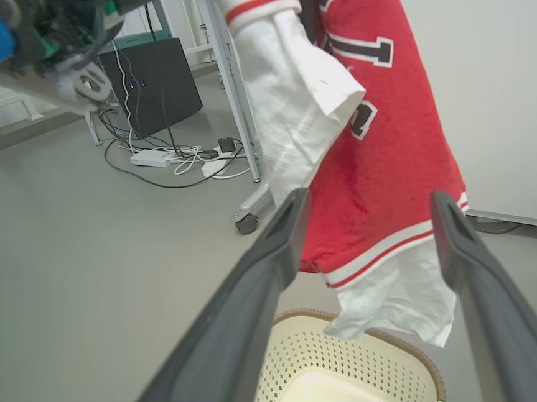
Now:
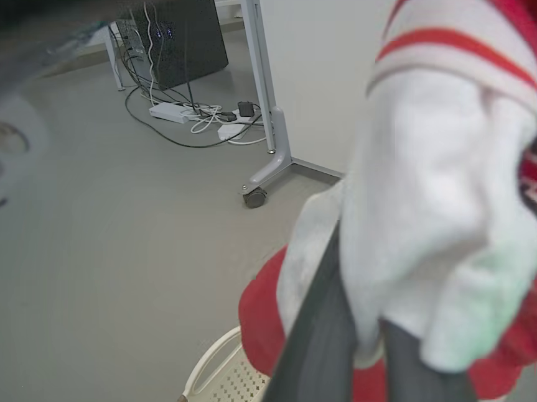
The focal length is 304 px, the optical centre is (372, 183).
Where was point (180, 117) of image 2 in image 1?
[162, 161]
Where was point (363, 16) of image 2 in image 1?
hidden
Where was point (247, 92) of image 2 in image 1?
[225, 130]
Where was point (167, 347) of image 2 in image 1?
hidden
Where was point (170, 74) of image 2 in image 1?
[148, 122]
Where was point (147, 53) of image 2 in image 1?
[122, 105]
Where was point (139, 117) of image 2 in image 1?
[119, 167]
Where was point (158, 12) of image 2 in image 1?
[132, 64]
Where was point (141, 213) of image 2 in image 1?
[136, 255]
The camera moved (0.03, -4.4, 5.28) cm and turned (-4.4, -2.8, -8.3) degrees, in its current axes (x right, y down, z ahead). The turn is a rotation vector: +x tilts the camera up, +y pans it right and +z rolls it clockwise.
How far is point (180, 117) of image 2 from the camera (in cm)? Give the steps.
Match in image 1: (162, 161)
Lens distortion: small
With the camera's turn undone = (162, 161) rotated by (4.4, 2.8, 8.3) degrees = (188, 110)
Disparity in x = 188 - 180 = 8 px, too small to triangulate
Depth by eye ~ 132.6 cm
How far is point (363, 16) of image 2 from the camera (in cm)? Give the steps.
Match in image 1: hidden, so can't triangulate
Depth by eye ~ 61.9 cm
